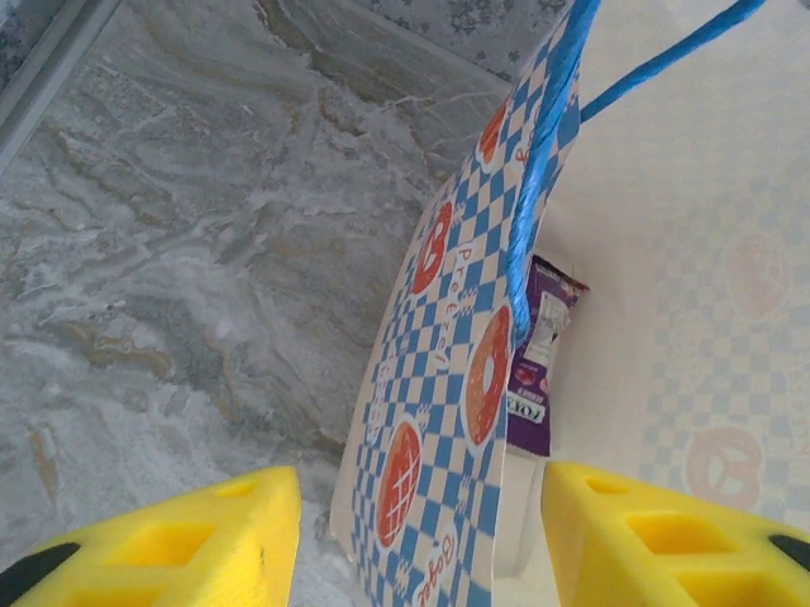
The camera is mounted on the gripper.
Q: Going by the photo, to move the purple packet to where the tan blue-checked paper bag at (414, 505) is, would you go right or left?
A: Left.
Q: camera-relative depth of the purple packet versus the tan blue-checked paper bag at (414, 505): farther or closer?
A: Farther.
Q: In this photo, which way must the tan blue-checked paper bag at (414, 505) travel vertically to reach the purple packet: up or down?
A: Up.
